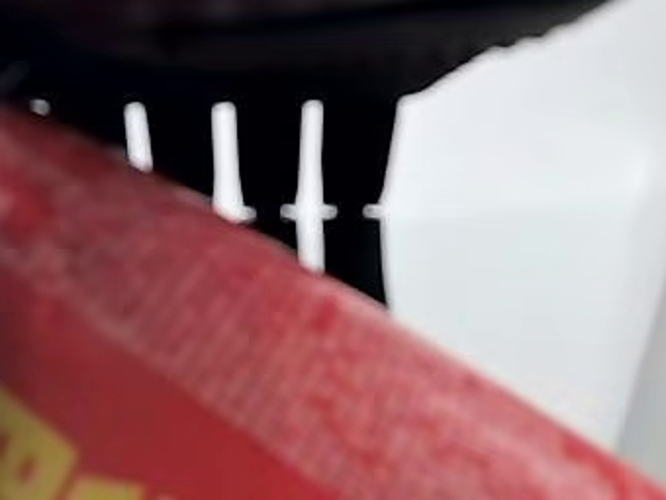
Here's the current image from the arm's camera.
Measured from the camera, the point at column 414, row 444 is 7.1 cm away.
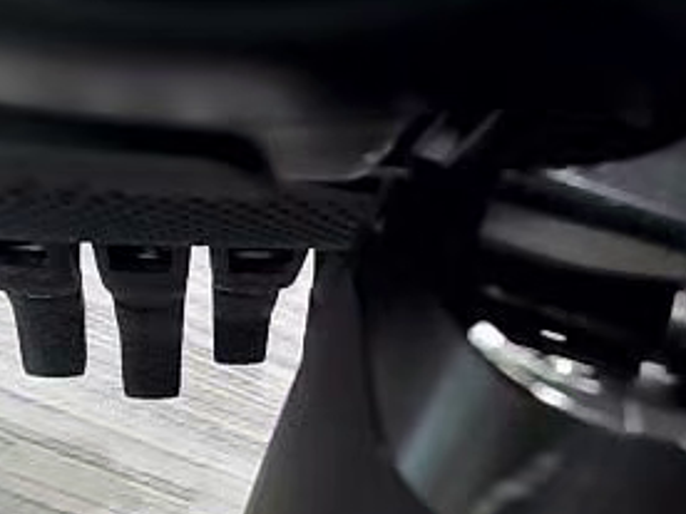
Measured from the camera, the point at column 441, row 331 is 6.8 cm away.
